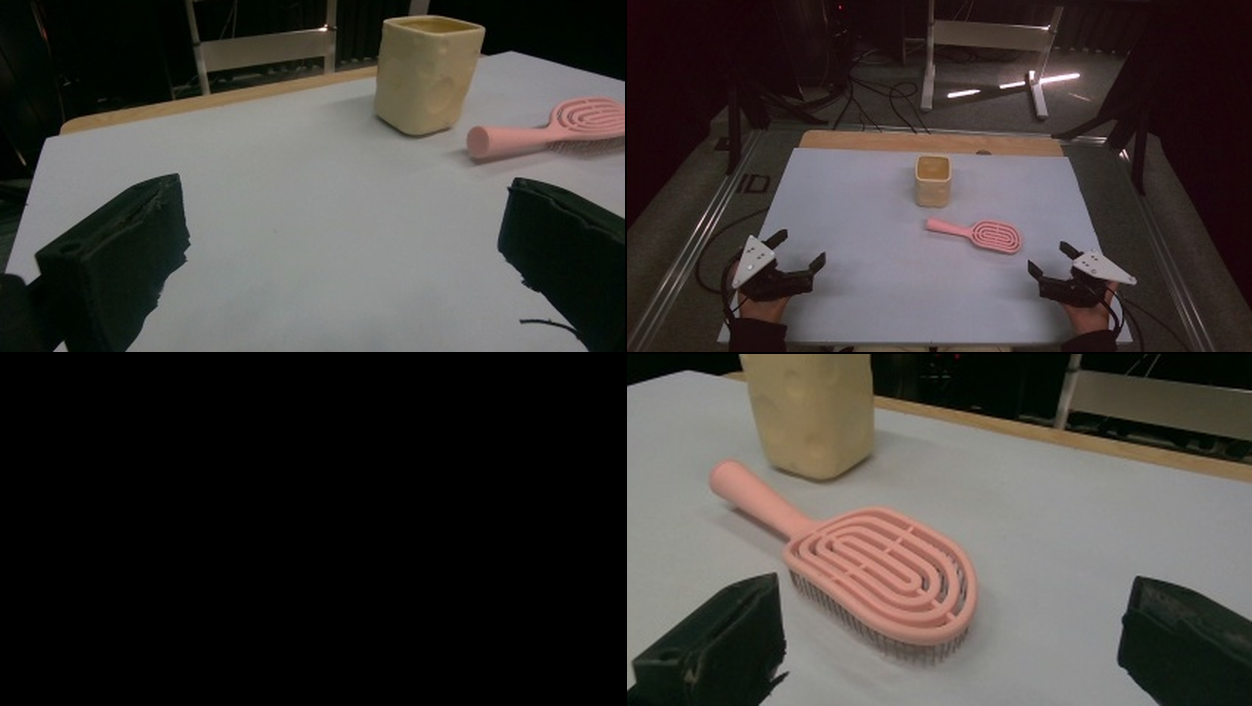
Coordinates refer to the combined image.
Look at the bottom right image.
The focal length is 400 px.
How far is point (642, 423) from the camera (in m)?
0.45
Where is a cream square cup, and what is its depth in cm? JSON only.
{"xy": [809, 411], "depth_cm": 30.0}
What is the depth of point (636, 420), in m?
0.46
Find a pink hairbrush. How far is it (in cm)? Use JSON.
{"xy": [876, 578], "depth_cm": 21.1}
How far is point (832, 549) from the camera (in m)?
0.24
